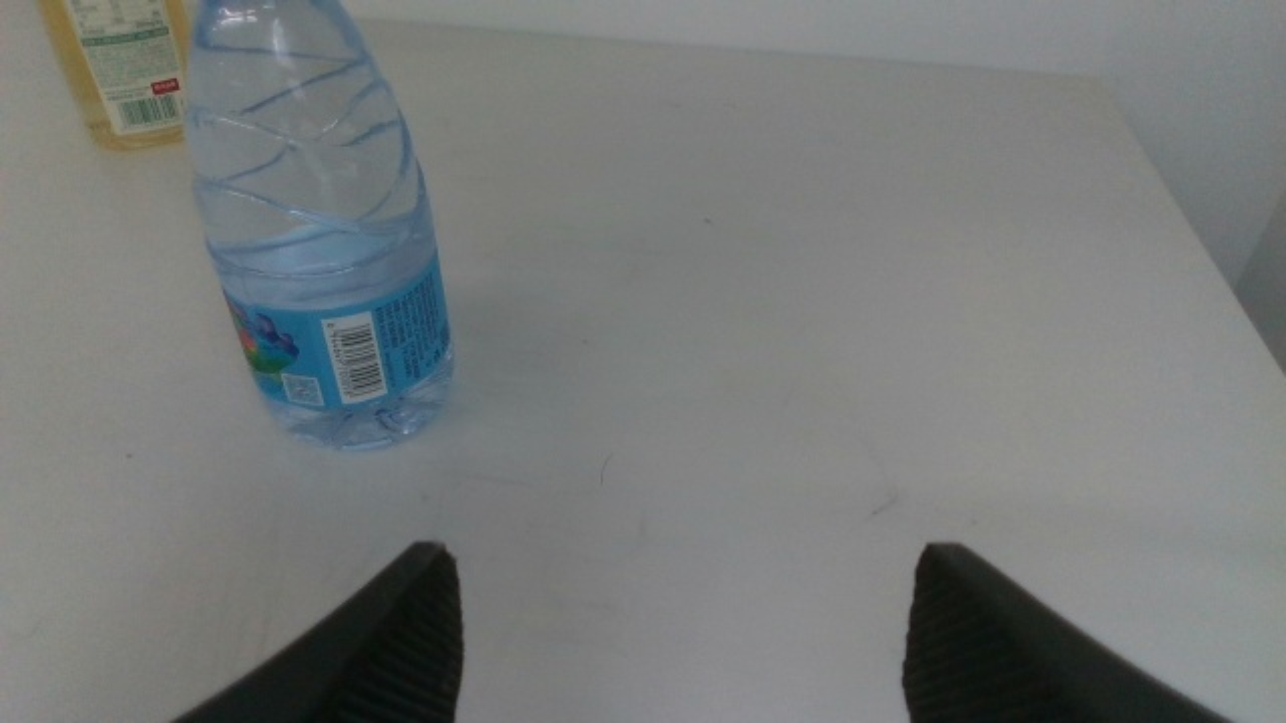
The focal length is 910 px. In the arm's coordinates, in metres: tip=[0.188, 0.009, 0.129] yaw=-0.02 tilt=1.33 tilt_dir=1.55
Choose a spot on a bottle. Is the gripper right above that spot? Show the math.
Bottle: at (322, 239)
Going straight down, the gripper lands: below the picture
Offset right in the picture ≈ -0.093 m
Offset up in the picture ≈ 0.142 m
Picture right, in the arm's axes = (cos(yaw), sin(yaw)) = (cos(-0.02), sin(-0.02)) = (1.000, -0.020)
Picture up, in the arm's axes = (-sin(yaw), cos(yaw)) = (0.020, 1.000)
Move = offset right · picture right + offset up · picture up = -0.093 · (1.000, -0.020) + 0.142 · (0.020, 1.000) = (-0.090, 0.144) m
New position = tip + move = (0.188, 0.009) + (-0.090, 0.144) = (0.098, 0.153) m
Length of the move = √((-0.090)² + 0.144²) = 0.170 m
Lined up (within 0.02 m)? 0.170 ≥ 0.02, so no
